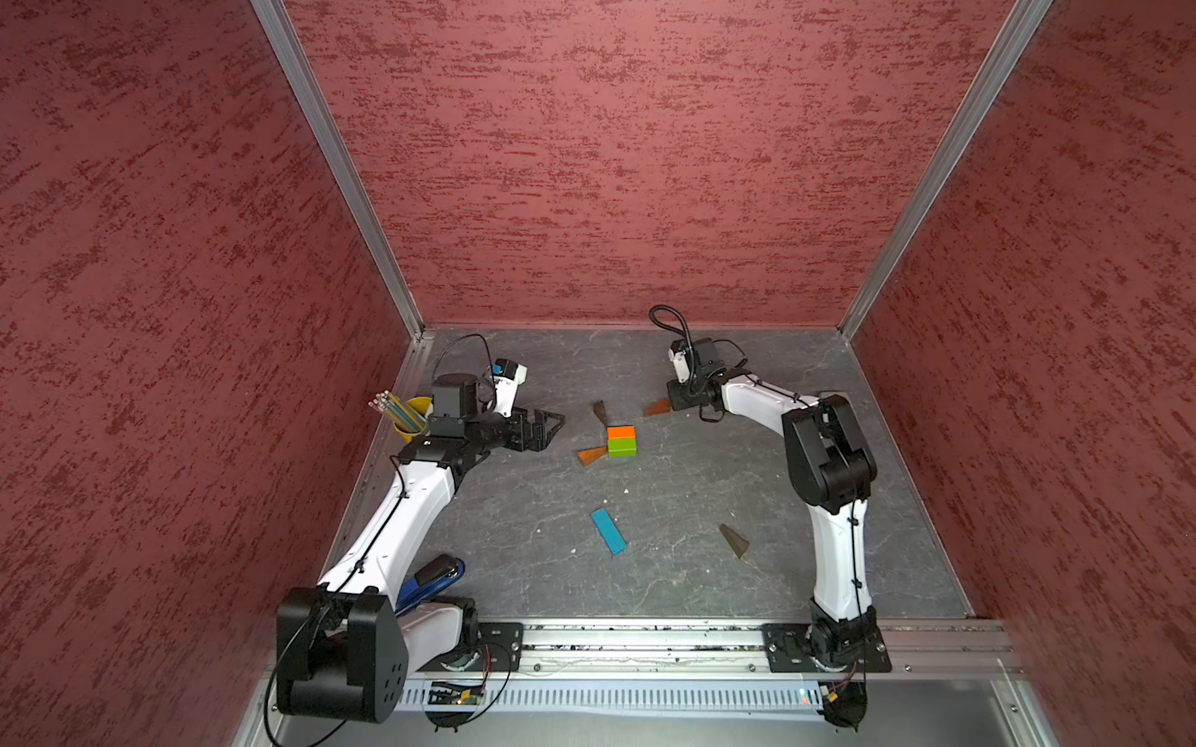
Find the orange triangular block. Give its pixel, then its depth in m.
(587, 457), 0.960 m
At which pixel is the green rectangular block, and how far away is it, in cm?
(616, 447), 96.8 cm
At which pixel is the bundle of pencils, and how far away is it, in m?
(402, 412), 0.891 m
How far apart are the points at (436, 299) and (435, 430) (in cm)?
65.4
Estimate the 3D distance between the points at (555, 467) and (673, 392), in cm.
30.0
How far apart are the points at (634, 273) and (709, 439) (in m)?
0.44
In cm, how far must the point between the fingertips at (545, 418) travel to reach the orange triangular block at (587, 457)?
18.0
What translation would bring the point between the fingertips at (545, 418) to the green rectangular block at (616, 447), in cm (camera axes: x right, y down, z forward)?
13.1, 7.9, 14.3
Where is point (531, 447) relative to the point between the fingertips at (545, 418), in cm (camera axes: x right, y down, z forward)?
-1.0, 3.9, -8.7
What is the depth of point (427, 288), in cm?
117.2
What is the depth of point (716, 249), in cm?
106.5
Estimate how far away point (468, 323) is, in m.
1.27
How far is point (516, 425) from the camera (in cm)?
72.4
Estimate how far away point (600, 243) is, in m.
1.05
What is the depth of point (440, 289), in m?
1.17
